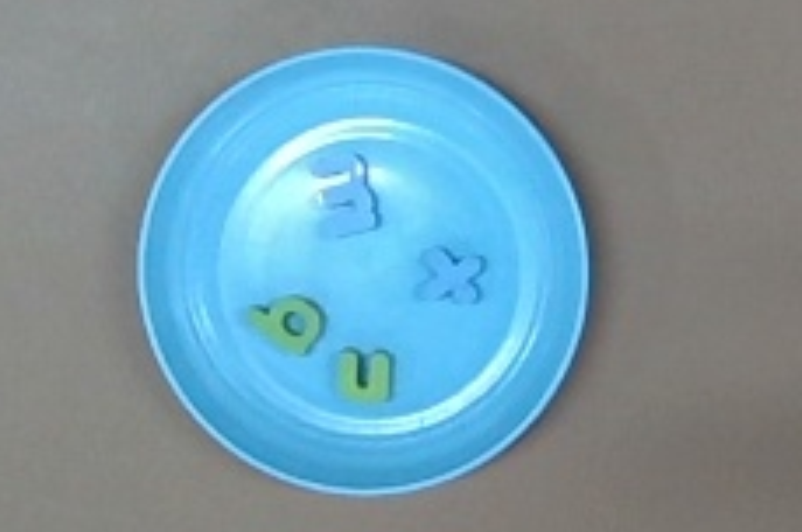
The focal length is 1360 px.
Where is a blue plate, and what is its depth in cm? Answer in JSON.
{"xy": [362, 236], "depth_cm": 61.9}
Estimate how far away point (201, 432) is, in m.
0.632
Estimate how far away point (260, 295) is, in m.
0.621
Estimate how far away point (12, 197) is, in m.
0.622
